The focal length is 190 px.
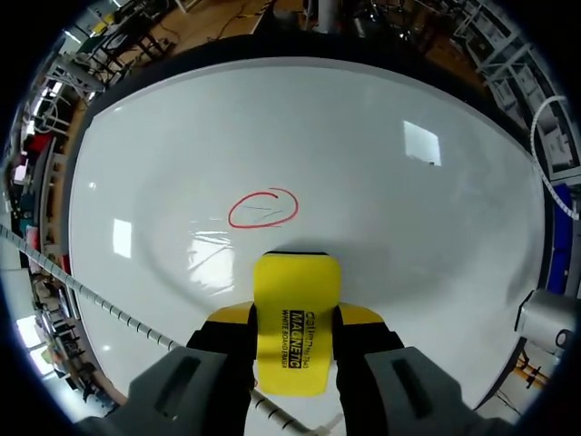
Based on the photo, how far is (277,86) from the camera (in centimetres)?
13.5

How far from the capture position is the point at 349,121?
13.1cm

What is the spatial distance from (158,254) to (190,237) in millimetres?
43

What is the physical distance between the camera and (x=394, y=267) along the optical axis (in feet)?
0.419

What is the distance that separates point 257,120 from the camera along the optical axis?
135mm

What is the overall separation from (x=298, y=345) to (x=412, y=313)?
0.336ft

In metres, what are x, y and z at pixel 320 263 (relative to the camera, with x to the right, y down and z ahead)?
(0.014, 0.022, 0.100)

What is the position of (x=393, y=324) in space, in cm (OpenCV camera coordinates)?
(8.1, 8.4, 12.7)

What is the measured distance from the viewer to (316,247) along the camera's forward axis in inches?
5.17

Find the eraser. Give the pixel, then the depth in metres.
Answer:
(298,291), 0.097 metres

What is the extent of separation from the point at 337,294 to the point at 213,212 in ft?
0.342

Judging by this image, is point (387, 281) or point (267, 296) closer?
point (267, 296)

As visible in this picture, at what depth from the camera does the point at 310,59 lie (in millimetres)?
134

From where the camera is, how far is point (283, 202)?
133mm

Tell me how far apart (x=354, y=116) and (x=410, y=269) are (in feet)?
0.421

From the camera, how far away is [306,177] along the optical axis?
5.21 inches

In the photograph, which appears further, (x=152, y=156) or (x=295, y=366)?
(x=152, y=156)
